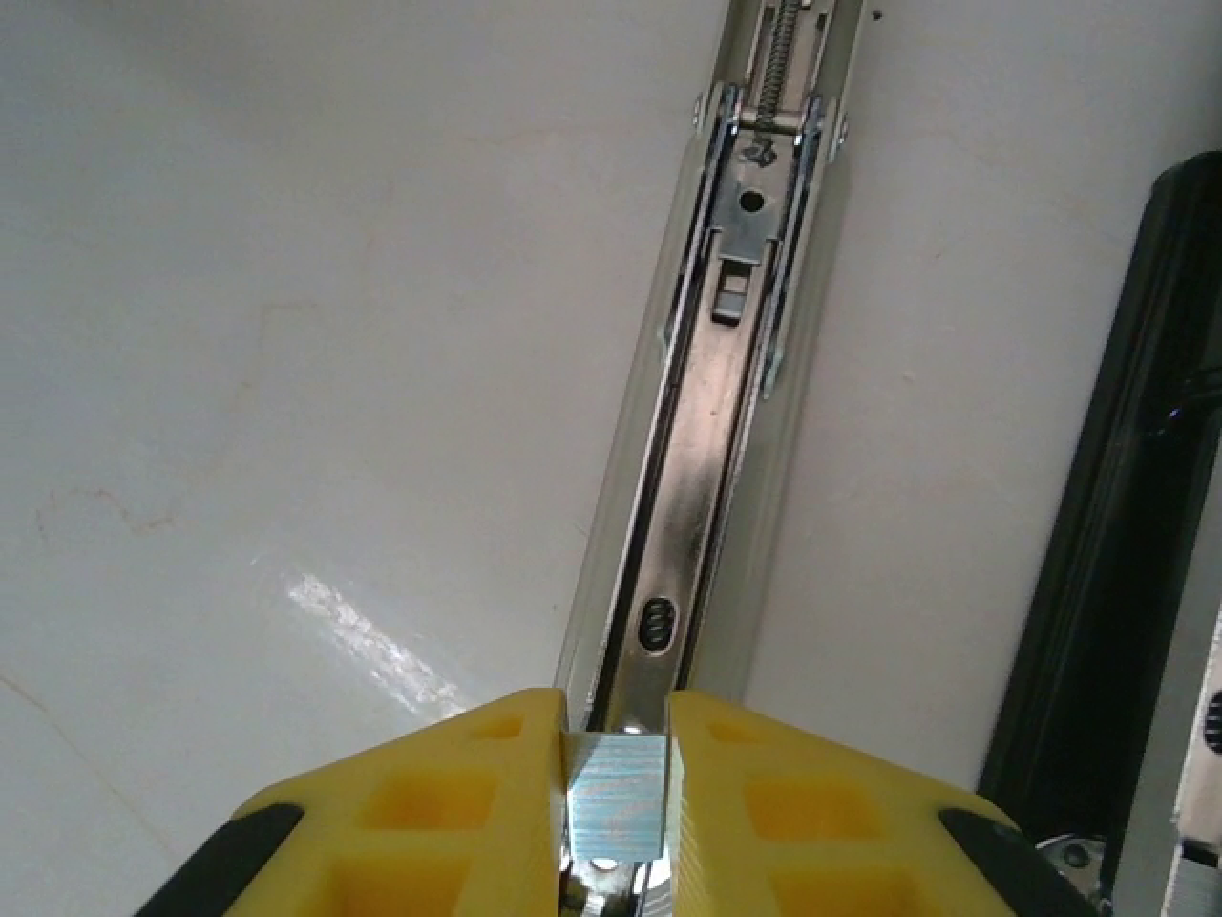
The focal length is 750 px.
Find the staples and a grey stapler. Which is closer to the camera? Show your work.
Staples: at (615, 820), depth ≈ 9.2 cm
Grey stapler: at (697, 518), depth ≈ 12.1 cm
Comparison: 9.2 < 12.1
Closer to the camera: staples
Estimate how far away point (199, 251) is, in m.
0.172
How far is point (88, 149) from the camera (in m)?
0.180
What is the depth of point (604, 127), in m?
0.157
